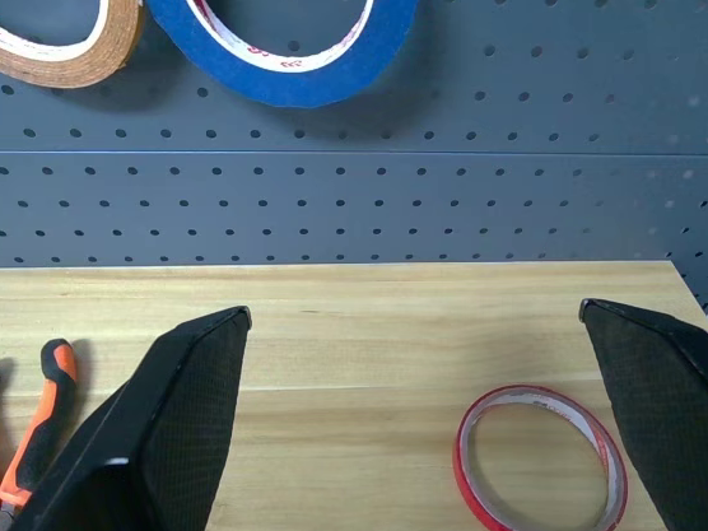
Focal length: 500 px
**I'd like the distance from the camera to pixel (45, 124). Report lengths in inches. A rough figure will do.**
About 11 inches

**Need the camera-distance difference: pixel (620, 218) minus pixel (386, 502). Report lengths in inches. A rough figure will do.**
About 4 inches

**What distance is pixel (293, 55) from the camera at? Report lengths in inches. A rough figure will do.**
About 9 inches

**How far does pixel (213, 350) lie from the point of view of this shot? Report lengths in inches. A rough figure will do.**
About 3 inches

